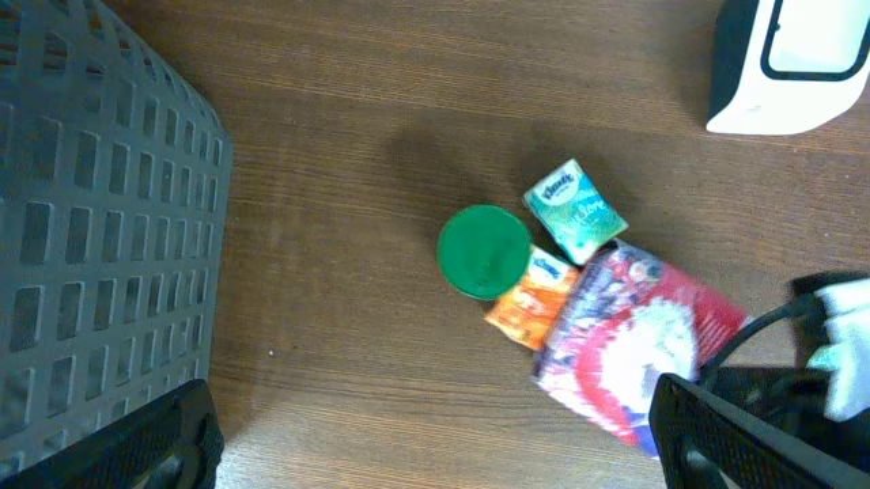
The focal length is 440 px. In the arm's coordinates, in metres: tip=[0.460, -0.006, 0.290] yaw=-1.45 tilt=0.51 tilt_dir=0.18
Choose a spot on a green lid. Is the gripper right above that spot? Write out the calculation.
Green lid: at (484, 242)
Going straight down, the gripper lands at: (446, 300)
Gap right in the picture: about 0.027 m
Gap up in the picture: about 0.047 m
Picture right, in the arm's axes = (cos(yaw), sin(yaw)) = (cos(-1.45), sin(-1.45)) = (0.121, -0.993)
Picture up, in the arm's axes = (-sin(yaw), cos(yaw)) = (0.993, 0.121)
Move = gap right * picture right + gap up * picture up = 0.027 * (0.121, -0.993) + 0.047 * (0.993, 0.121) = (0.050, -0.021) m
Goal = tip + move = (0.460, -0.006) + (0.050, -0.021) = (0.510, -0.027) m
Length of the move = sqrt(0.050^2 + (-0.021)^2) = 0.054 m
Lined up (within 0.02 m)? 0.054 >= 0.02, so no
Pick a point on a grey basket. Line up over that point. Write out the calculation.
Grey basket: at (116, 148)
Going straight down, the gripper lands at: (446, 300)
Gap right in the picture: about -0.180 m
Gap up in the picture: about 0.092 m
Picture right, in the arm's axes = (cos(yaw), sin(yaw)) = (cos(-1.45), sin(-1.45)) = (0.121, -0.993)
Picture up, in the arm's axes = (-sin(yaw), cos(yaw)) = (0.993, 0.121)
Move = gap right * picture right + gap up * picture up = -0.180 * (0.121, -0.993) + 0.092 * (0.993, 0.121) = (0.070, 0.190) m
Goal = tip + move = (0.460, -0.006) + (0.070, 0.190) = (0.530, 0.184) m
Length of the move = sqrt(0.070^2 + 0.190^2) = 0.202 m
Lined up before moving (within 0.02 m)? 0.202 >= 0.02, so no
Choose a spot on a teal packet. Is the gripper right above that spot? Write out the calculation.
Teal packet: at (585, 223)
Going straight down, the gripper lands at: (446, 300)
Gap right in the picture: about 0.113 m
Gap up in the picture: about 0.066 m
Picture right, in the arm's axes = (cos(yaw), sin(yaw)) = (cos(-1.45), sin(-1.45)) = (0.121, -0.993)
Picture up, in the arm's axes = (-sin(yaw), cos(yaw)) = (0.993, 0.121)
Move = gap right * picture right + gap up * picture up = 0.113 * (0.121, -0.993) + 0.066 * (0.993, 0.121) = (0.079, -0.104) m
Goal = tip + move = (0.460, -0.006) + (0.079, -0.104) = (0.539, -0.110) m
Length of the move = sqrt(0.079^2 + (-0.104)^2) = 0.131 m
Lined up (within 0.02 m)? 0.131 >= 0.02, so no
